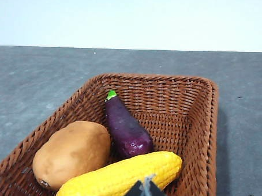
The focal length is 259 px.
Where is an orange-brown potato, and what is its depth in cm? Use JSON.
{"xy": [70, 153], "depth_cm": 24.3}
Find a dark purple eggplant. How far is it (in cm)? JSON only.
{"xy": [125, 132], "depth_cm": 29.3}
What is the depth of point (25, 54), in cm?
71.8
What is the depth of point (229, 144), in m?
0.357
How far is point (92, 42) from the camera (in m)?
0.745
